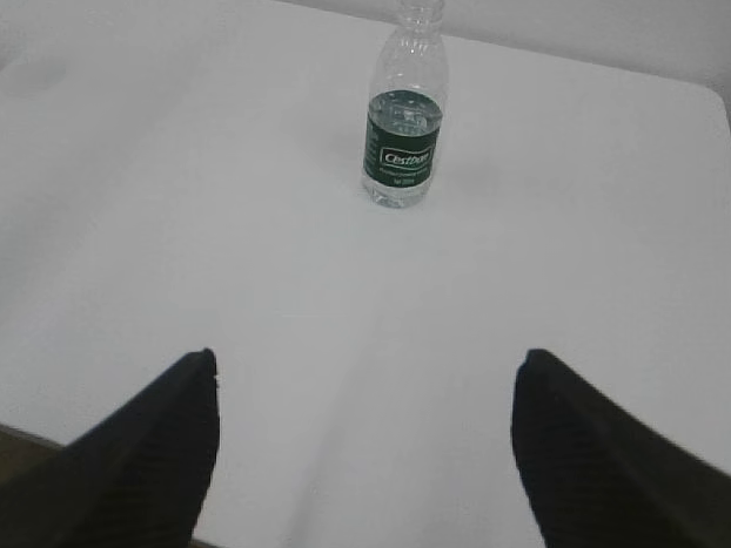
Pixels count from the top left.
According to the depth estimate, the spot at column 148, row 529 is 89 mm from the camera.
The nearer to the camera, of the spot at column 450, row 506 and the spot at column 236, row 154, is the spot at column 450, row 506.
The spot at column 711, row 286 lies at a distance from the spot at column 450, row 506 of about 285 mm.
